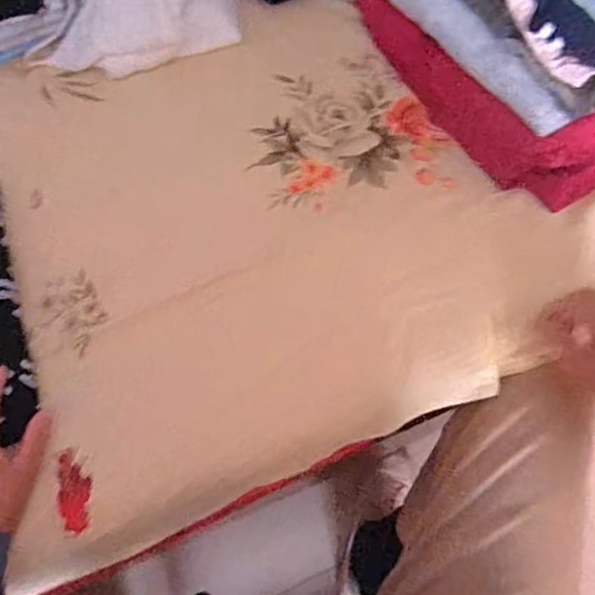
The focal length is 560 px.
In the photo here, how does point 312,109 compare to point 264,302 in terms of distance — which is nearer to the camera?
point 264,302

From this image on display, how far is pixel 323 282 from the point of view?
56.4 cm

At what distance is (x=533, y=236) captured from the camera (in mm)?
569

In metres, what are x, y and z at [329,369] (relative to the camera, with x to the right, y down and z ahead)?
(0.029, 0.069, 0.538)

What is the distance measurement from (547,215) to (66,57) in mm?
614

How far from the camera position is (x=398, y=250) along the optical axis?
0.57 metres

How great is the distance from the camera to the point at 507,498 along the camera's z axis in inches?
19.46

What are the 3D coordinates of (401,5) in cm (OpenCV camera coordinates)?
(11.2, -31.9, 62.8)

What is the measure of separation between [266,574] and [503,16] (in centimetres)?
82.5

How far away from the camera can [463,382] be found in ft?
1.76

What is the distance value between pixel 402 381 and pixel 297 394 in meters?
0.10

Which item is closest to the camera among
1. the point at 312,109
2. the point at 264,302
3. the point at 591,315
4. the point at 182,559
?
the point at 591,315

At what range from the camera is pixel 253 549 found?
0.90 meters

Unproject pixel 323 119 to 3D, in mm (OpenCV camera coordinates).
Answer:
(29, -205, 658)

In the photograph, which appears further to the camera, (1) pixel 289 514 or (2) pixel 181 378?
(1) pixel 289 514

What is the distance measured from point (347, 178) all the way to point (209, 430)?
0.999 ft

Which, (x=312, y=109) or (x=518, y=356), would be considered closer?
(x=518, y=356)

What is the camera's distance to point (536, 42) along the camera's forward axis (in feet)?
1.70

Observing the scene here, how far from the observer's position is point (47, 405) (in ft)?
1.69

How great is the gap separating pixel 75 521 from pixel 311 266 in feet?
1.05

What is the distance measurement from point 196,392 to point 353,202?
0.26 meters

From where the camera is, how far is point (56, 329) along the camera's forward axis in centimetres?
55.0

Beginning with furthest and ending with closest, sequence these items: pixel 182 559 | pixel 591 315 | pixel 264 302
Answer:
pixel 182 559 > pixel 264 302 > pixel 591 315
